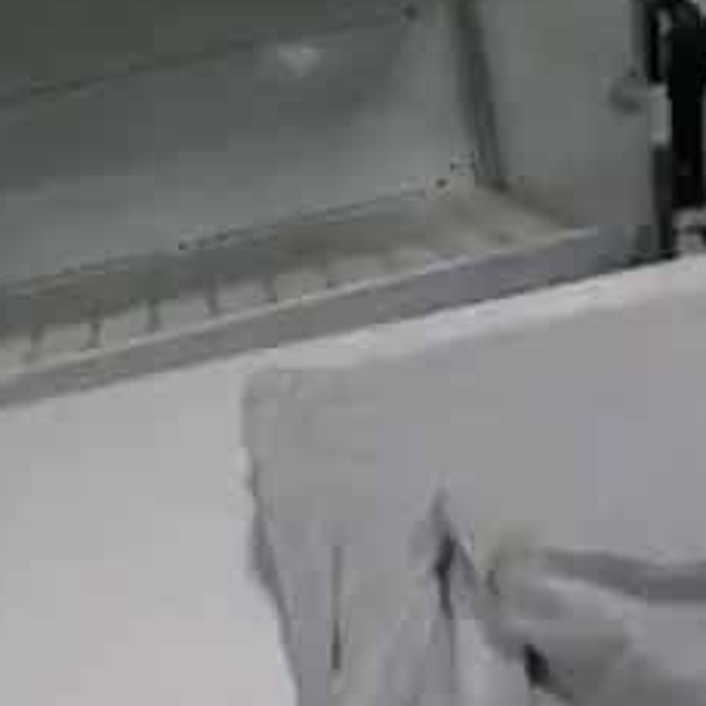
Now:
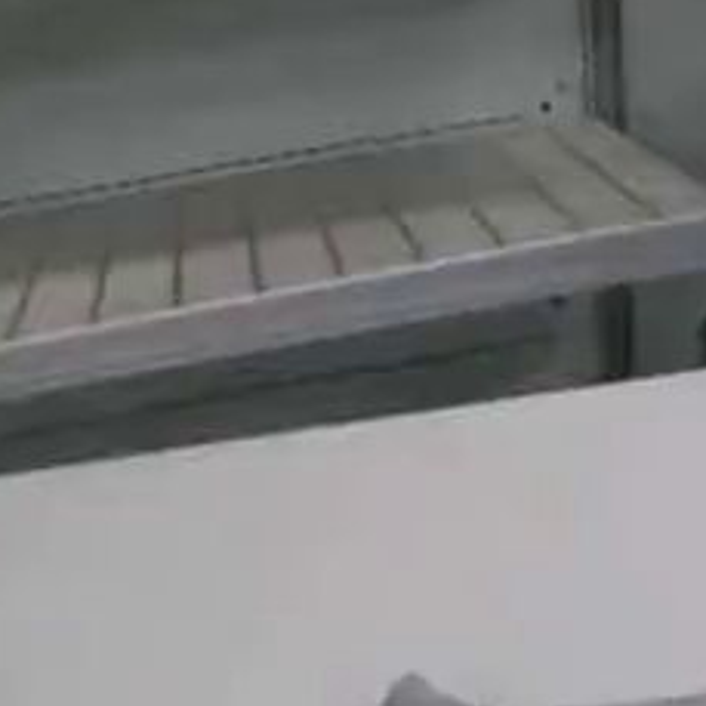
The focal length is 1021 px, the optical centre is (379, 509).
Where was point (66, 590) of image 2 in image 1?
[90, 427]
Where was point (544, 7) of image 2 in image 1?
[435, 109]
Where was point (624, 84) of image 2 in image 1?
[503, 161]
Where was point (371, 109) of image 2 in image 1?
[304, 196]
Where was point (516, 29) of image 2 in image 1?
[414, 127]
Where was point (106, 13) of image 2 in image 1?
[89, 135]
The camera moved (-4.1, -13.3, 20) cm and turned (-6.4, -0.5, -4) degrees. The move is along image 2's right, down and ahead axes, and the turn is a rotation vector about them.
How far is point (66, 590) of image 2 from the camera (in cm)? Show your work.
Match in image 1: (90, 427)
Lens distortion: small
With the camera's turn undone = (90, 427) rotated by (6.4, 0.5, 4) degrees = (105, 291)
Disparity in y = 291 - 590 = -299 px
Pixels from centre = 291 - 509 = -218 px
Depth = (focal length * move down - pixels from centre * move ahead) / disparity = (1021 * (-13.3) - (-218) * 20) / (-299) = (-13579.3 - (-4360)) / (-299) = -9219.3 / (-299) = 30.8 cm
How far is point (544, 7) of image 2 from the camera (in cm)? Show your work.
Match in image 1: (435, 109)
Lens distortion: small
With the camera's turn undone = (435, 109) rotated by (6.4, 0.5, 4) degrees = (480, -24)
Disparity in x = 480 - 544 = -64 px
Pixels from centre = 480 - 379 = 101 px
Depth = (focal length * move right - pixels from centre * move ahead) / disparity = (1021 * (-4.1) - 101 * 20) / (-64) = (-4186.1 - 2020) / (-64) = -6206.1 / (-64) = 97.0 cm
